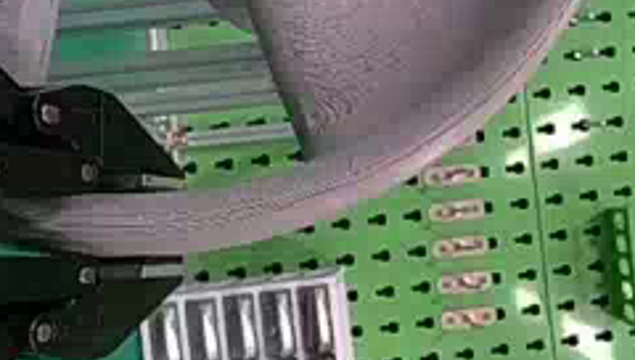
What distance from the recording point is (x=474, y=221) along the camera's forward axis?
0.76 m

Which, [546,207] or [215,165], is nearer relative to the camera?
[546,207]

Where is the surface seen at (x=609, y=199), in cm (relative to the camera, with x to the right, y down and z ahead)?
(40.5, 2.6, 74.1)

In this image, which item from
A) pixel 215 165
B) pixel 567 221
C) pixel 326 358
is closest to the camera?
pixel 326 358

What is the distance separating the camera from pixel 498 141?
0.77 metres

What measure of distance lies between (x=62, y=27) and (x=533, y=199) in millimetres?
589

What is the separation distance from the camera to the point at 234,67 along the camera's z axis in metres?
0.39

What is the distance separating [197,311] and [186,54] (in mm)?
341

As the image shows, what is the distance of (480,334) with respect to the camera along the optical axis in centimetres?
74.6

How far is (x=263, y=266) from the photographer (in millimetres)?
795

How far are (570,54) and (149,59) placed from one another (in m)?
0.60

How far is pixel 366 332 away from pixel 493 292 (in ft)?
0.60

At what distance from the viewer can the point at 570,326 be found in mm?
731

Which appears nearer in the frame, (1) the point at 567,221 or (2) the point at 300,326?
(2) the point at 300,326

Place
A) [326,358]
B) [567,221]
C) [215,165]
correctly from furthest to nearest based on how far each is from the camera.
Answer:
[215,165] > [567,221] > [326,358]

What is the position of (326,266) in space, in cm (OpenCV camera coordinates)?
(1.4, 11.8, 78.2)

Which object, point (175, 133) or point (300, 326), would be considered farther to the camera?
point (175, 133)

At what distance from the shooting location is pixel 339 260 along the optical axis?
2.573ft

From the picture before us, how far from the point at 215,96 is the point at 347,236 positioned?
297mm

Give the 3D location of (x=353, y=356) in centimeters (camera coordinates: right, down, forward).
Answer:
(4.8, 23.5, 75.0)

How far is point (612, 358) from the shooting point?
2.362 ft

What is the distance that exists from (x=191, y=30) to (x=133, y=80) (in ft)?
1.50

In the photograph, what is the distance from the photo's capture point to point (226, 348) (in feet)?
2.09
